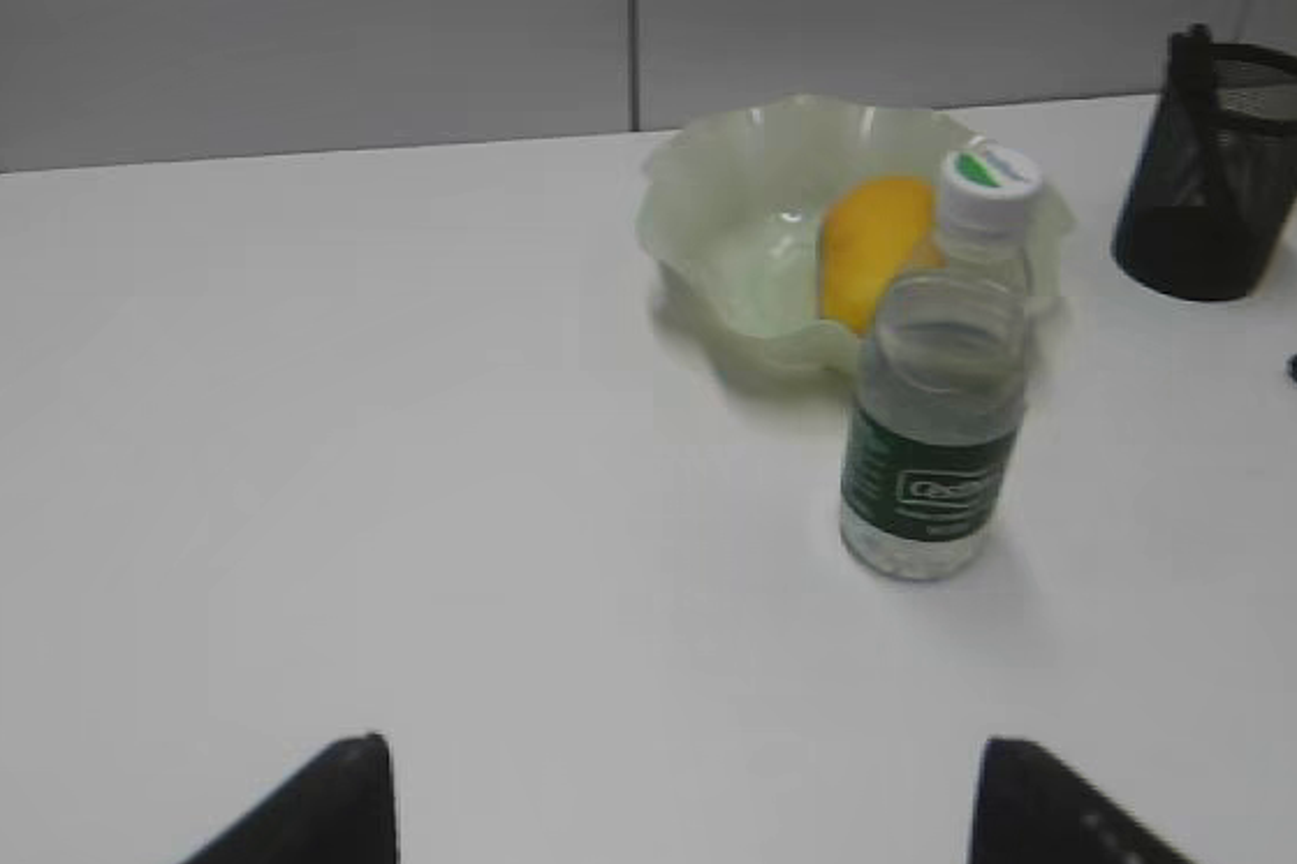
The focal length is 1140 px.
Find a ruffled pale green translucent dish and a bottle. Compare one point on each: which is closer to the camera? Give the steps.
Ruffled pale green translucent dish: at (742, 186), depth ≈ 61.5 cm
Bottle: at (939, 404), depth ≈ 39.1 cm
Compare the depths: 39.1 < 61.5
Answer: bottle
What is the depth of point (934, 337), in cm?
37.9
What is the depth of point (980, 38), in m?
0.707
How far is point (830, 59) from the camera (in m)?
0.698
